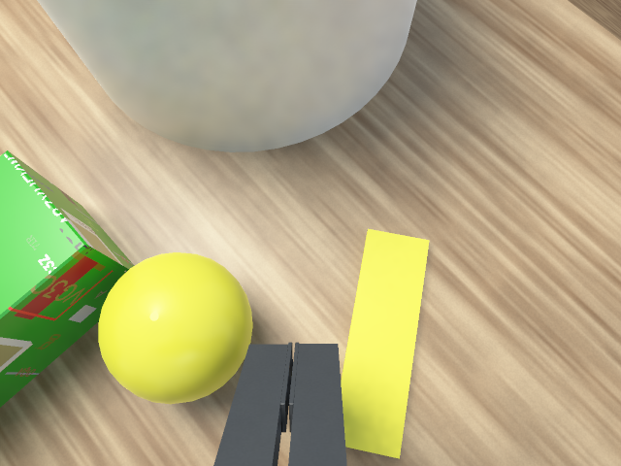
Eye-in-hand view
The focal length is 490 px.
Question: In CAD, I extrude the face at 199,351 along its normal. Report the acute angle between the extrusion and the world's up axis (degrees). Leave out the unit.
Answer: 37

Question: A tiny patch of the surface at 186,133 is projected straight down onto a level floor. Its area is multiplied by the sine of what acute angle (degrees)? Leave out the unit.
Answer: 0

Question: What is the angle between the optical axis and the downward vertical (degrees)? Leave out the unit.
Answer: 17

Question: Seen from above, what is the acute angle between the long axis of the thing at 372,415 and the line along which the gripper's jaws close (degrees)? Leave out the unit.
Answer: 78

